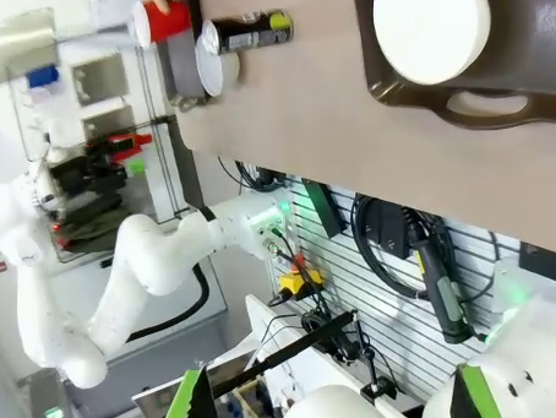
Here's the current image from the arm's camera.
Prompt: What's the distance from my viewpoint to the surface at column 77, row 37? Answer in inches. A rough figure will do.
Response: Close to 129 inches.

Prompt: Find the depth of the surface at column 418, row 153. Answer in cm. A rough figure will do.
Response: About 47 centimetres from the camera.

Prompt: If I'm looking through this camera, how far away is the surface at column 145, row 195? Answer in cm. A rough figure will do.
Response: Looks like 440 centimetres.

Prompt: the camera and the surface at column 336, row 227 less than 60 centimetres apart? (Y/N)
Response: N

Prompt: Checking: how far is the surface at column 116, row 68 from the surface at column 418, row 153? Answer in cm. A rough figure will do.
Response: The distance is about 368 centimetres.

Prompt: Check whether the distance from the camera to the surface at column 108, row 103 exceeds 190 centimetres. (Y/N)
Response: Y

